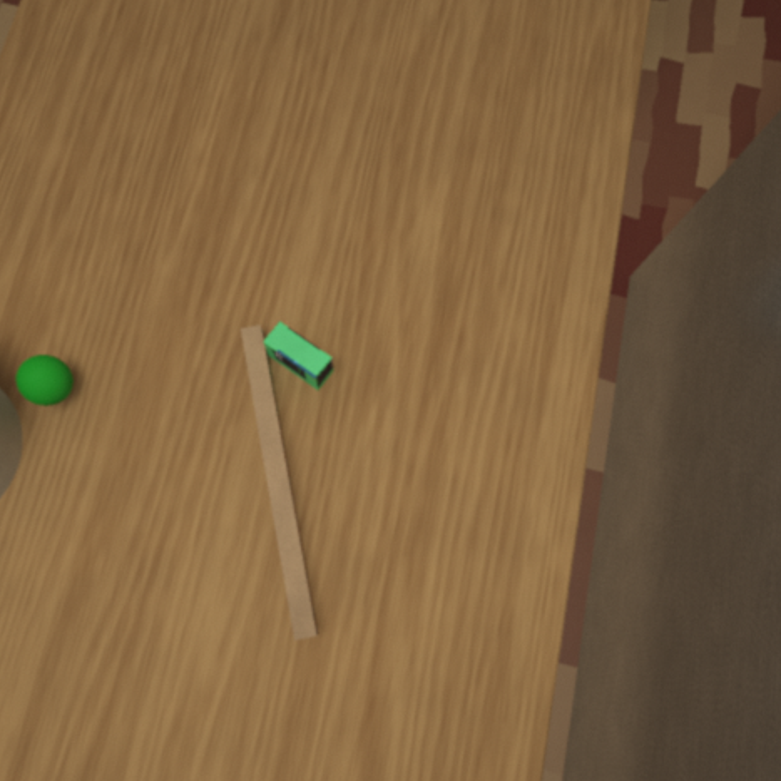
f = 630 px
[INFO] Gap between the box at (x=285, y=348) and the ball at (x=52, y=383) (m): 0.152 m
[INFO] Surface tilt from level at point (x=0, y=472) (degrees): 90°
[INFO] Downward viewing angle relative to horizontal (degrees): 73°
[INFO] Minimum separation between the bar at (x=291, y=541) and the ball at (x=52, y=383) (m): 0.136 m
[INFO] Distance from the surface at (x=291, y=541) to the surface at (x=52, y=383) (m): 0.216 m
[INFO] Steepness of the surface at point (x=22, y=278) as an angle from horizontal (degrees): 0°
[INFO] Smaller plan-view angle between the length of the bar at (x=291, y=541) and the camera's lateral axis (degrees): 78°
